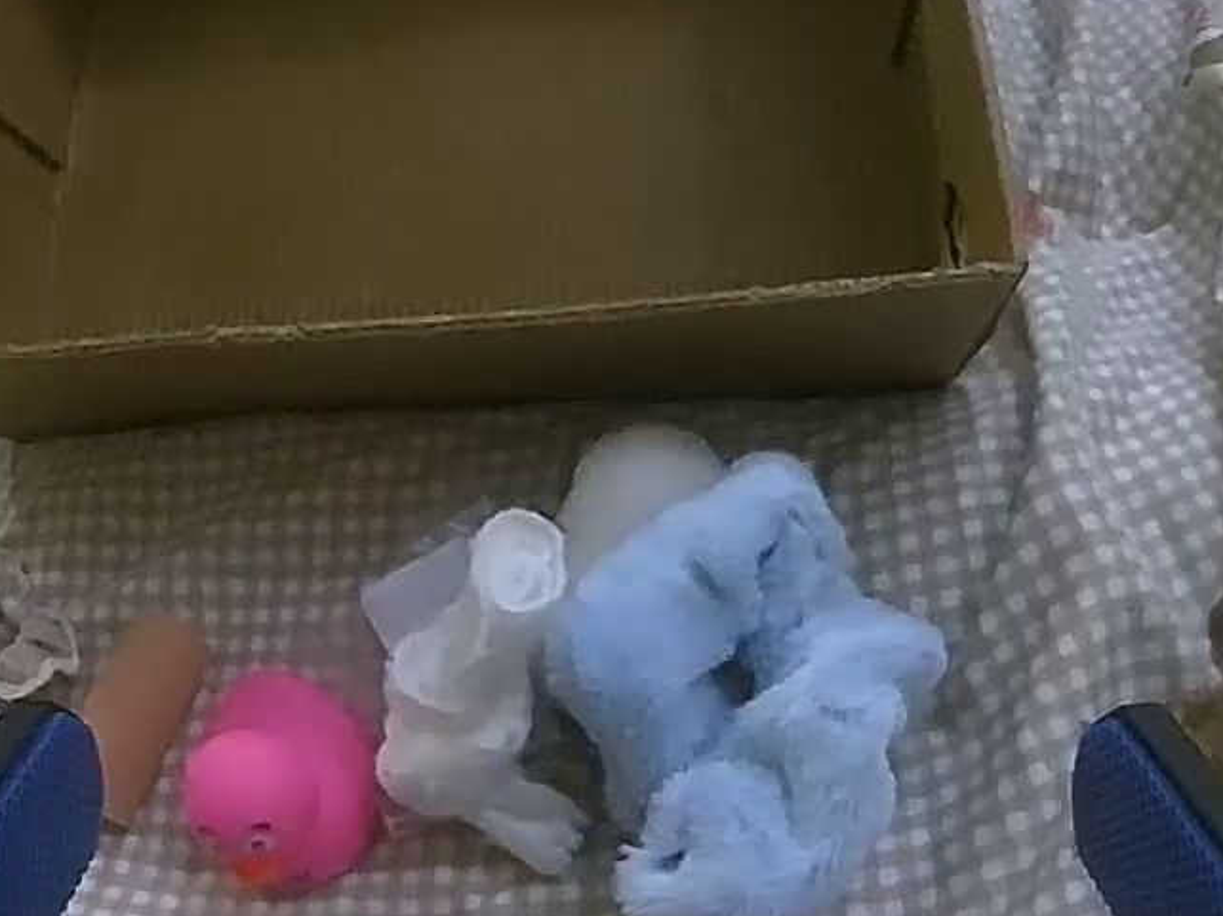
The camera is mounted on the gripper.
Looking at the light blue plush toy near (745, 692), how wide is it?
about 7 cm
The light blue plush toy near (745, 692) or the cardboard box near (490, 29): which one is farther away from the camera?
the cardboard box
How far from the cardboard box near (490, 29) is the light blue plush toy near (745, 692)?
about 23 cm
